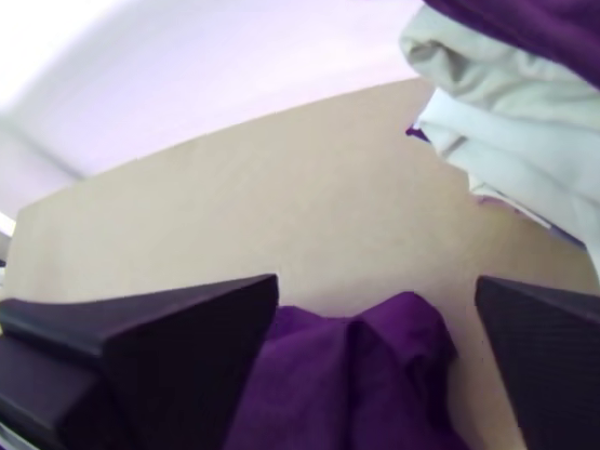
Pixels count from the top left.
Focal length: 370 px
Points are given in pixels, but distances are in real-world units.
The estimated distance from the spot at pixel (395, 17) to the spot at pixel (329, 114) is 13.4 cm.
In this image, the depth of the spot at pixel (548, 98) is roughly 10.9 cm.
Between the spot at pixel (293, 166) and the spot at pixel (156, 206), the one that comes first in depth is the spot at pixel (293, 166).
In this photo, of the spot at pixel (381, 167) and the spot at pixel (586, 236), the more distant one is the spot at pixel (381, 167).
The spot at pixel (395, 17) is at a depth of 33.1 cm.
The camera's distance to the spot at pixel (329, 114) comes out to 31.8 cm.
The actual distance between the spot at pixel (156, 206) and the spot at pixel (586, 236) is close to 38.7 cm.
